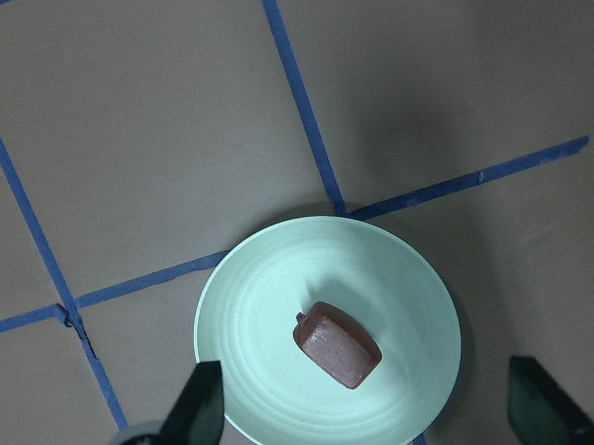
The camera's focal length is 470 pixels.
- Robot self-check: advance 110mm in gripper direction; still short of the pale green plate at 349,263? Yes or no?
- Yes.
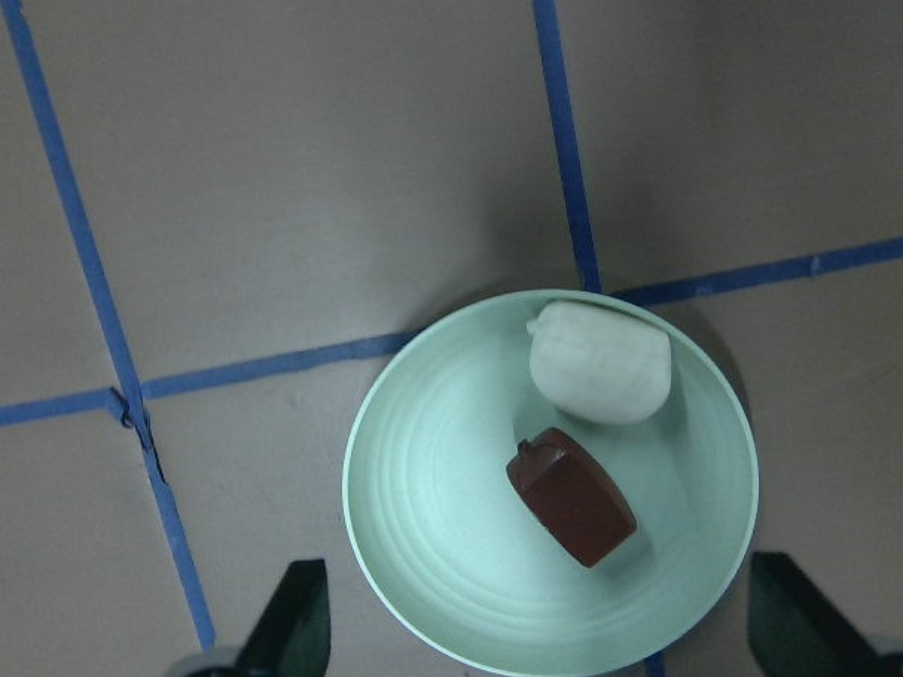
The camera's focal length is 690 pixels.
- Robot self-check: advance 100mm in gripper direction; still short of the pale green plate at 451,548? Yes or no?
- Yes.
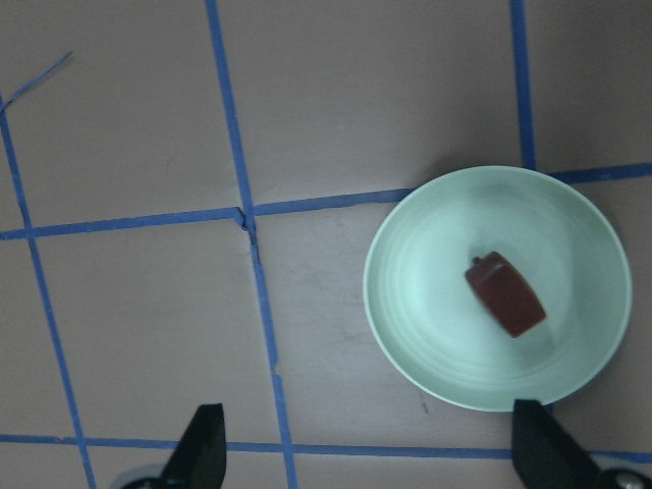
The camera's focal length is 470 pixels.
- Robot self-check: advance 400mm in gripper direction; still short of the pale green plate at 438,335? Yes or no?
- No.
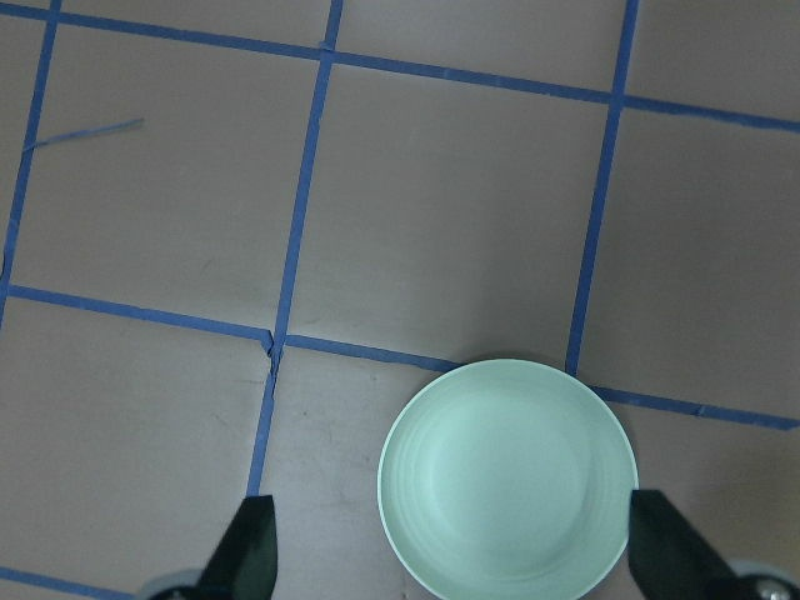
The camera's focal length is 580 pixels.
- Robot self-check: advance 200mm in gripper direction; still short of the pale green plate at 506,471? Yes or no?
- Yes.
